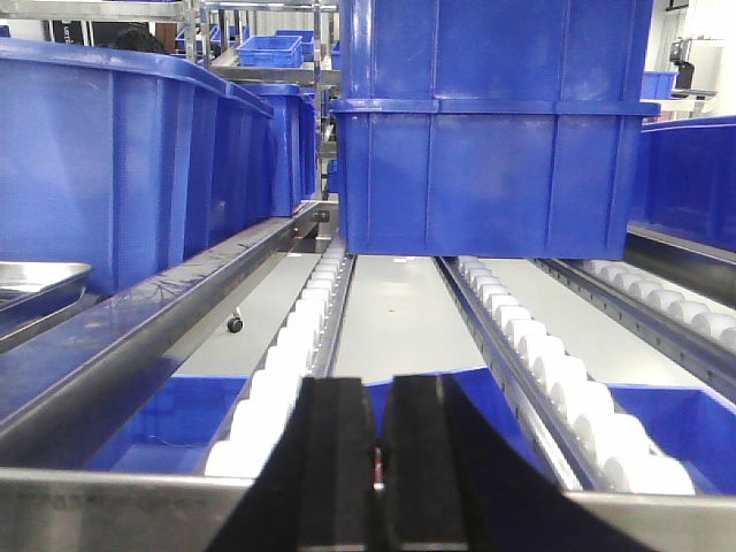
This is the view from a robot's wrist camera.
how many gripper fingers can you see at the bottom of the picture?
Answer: two fingers
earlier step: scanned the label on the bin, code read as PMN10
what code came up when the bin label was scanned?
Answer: PMN10
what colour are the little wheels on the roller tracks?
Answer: the little wheels are white.
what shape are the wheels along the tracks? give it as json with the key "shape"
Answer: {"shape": "round"}
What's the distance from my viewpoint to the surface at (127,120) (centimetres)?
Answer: 38.5 centimetres
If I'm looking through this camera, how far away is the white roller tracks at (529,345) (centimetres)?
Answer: 37.1 centimetres
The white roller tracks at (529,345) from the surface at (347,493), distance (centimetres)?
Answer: 31.4 centimetres
